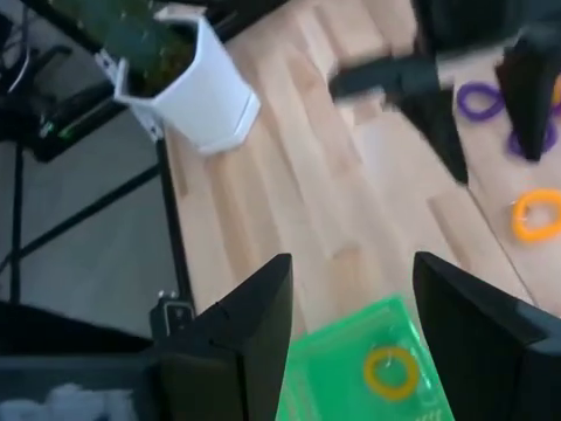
[request] From the camera's point of view, which way should the gripper move to reach the orange keychain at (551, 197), left or right?
A: left
B: right
[reply] B
[request] Would a small pan to the right move the orange keychain closer to the edge of the picture?
A: no
B: yes
[reply] A
